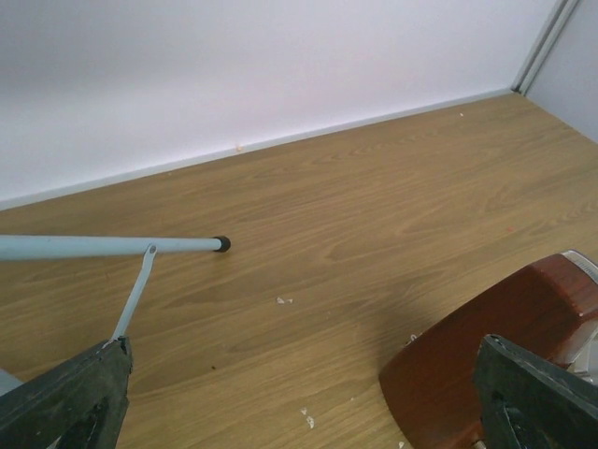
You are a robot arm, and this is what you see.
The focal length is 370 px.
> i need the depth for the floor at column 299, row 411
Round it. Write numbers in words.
Thirteen inches.
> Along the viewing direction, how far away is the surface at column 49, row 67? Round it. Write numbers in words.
Sixteen inches.
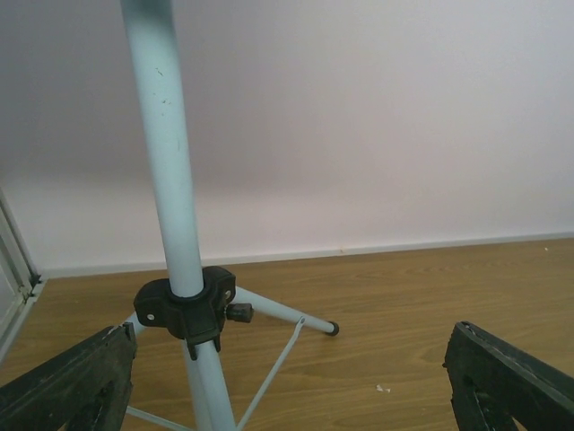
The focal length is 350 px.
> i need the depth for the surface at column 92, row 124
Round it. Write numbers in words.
Nineteen inches.
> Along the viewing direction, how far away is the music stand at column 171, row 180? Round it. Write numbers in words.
Six inches.
